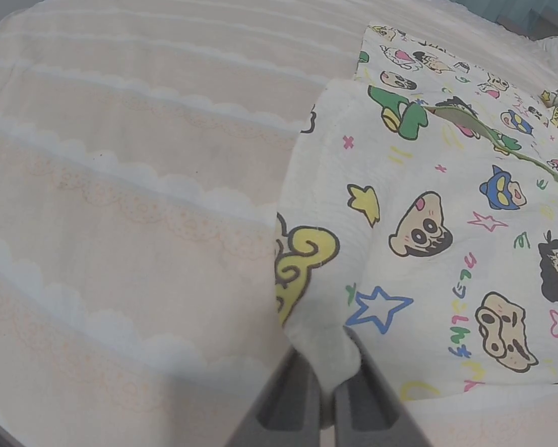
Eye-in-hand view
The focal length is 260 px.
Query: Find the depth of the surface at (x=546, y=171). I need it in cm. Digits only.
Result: 15.8
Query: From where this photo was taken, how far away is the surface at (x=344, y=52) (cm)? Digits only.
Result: 25.2
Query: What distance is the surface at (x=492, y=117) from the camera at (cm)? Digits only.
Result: 21.7
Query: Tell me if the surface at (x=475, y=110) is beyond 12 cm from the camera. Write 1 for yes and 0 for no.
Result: 1
